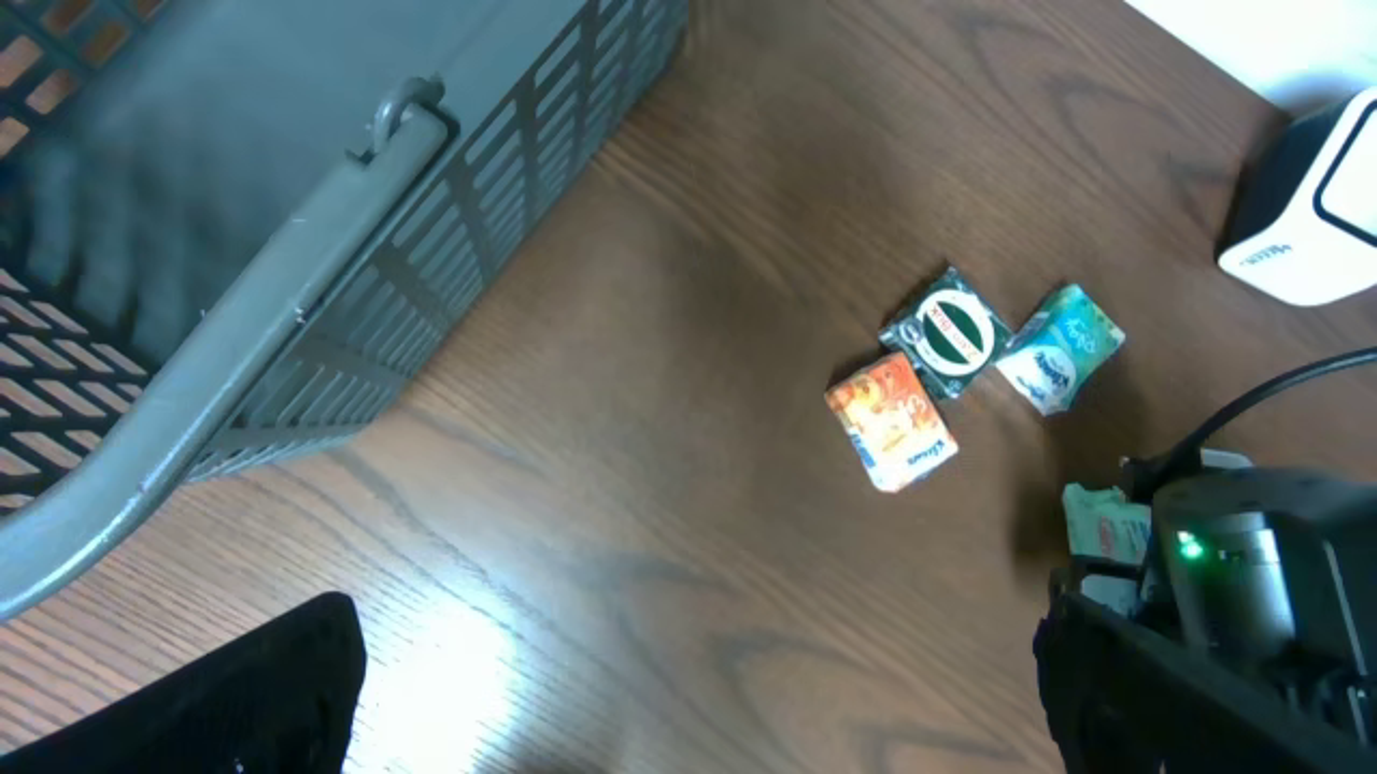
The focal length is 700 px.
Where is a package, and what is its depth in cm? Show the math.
Position in the image: (883, 407)
Opposite edges: (861, 372), (922, 476)
Span in the image = √((922 − 861)² + (476 − 372)²) = 121 px
True span ≈ 7.5 cm
Distance = focal length × true span ÷ span in the image = 700 × 7.5 ÷ 121 = 43.4 cm
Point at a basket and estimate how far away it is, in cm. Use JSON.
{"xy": [360, 233], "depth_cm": 18.0}
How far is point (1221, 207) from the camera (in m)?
0.521
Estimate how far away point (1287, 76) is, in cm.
51.9
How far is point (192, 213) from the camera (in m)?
0.408
